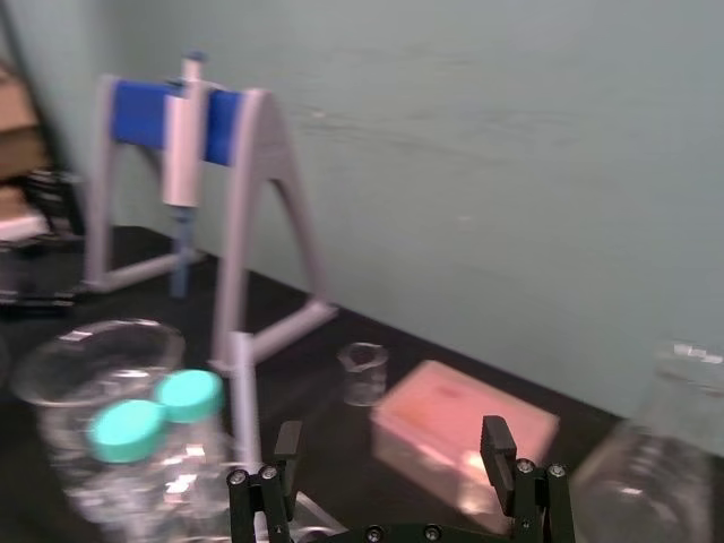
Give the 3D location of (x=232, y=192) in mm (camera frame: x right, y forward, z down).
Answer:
(-124, 412, -80)

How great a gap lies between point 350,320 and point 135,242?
454mm

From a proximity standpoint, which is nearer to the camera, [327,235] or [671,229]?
[671,229]

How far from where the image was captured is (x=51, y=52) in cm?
138.8

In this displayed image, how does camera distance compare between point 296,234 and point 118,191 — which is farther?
point 118,191

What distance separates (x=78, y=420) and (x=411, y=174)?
2.010 ft

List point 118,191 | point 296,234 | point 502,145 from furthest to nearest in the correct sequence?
point 118,191
point 502,145
point 296,234

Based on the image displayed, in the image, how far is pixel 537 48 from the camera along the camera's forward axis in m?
0.573

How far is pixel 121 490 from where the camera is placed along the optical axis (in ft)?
0.798

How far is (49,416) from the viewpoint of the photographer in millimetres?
263

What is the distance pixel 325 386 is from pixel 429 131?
451 millimetres

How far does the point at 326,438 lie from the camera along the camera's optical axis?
0.391 metres

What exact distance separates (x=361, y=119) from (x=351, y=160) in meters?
0.078

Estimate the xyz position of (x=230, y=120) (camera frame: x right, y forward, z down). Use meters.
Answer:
(-0.130, 0.423, -0.151)

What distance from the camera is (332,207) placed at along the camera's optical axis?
899 millimetres

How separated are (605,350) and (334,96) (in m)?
0.615

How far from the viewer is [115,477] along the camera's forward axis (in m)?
0.239

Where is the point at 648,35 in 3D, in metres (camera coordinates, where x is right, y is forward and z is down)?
(0.321, 0.502, -0.277)

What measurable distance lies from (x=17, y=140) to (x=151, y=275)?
1.296m

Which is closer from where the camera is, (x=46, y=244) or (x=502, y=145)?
(x=46, y=244)

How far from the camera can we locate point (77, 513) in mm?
323

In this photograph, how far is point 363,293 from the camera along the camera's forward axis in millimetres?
940

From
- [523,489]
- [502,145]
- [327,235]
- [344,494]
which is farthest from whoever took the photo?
[327,235]
